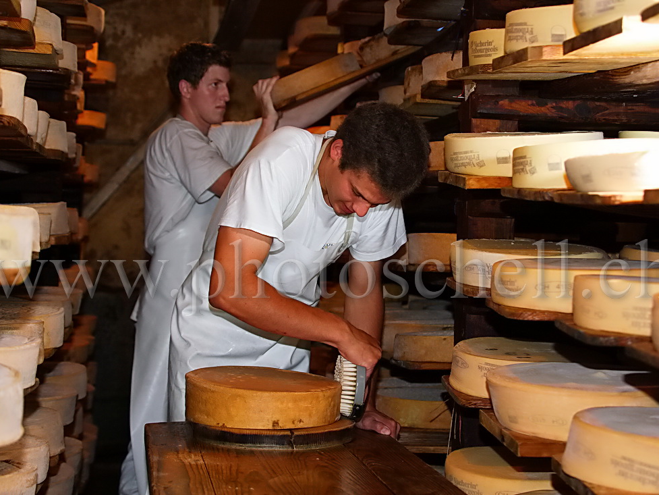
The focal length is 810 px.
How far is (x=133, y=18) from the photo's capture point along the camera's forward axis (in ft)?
21.2

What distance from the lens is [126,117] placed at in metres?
6.46

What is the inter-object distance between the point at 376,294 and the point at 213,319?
0.64 m

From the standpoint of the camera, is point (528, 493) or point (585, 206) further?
point (585, 206)

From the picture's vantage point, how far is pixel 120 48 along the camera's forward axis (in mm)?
6448

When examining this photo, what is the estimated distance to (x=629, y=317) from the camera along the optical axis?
171 cm

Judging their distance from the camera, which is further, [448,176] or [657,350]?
[448,176]

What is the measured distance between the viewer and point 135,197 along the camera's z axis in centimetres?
645

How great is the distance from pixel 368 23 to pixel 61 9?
1.70m

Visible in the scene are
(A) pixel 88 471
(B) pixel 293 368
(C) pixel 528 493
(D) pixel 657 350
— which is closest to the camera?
(D) pixel 657 350

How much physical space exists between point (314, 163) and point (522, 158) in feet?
2.86

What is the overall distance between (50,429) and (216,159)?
149cm

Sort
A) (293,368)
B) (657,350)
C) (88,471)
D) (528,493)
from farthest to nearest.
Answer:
(88,471) → (293,368) → (528,493) → (657,350)

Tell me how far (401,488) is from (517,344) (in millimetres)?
797

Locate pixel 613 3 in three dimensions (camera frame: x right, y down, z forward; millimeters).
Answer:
(653, -562, 1865)

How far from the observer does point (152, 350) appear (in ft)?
13.1

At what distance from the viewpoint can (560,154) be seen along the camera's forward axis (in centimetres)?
209

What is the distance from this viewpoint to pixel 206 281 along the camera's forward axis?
307 centimetres

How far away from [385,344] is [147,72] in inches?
148

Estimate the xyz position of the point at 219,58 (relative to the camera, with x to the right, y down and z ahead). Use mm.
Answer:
(-588, -1010, 4342)

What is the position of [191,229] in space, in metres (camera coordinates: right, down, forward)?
(-0.71, -0.09, 4.18)

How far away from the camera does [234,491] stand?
196 centimetres

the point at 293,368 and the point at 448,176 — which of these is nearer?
the point at 448,176
